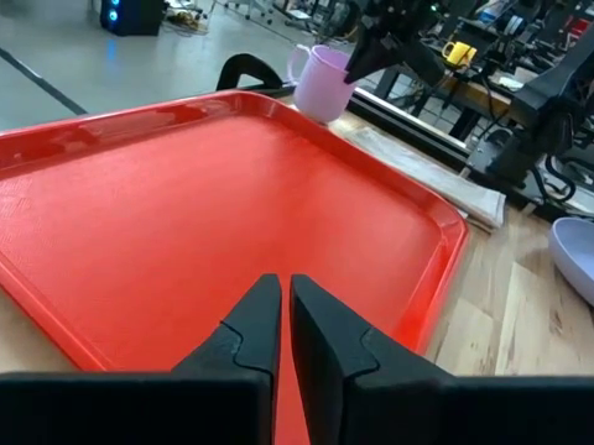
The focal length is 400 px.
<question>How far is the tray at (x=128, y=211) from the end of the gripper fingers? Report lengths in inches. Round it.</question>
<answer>10 inches.</answer>
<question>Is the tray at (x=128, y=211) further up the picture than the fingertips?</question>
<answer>Yes.</answer>
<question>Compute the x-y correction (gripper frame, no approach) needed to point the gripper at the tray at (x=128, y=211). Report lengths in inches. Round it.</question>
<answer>Left by 5 inches, then down by 2 inches.</answer>
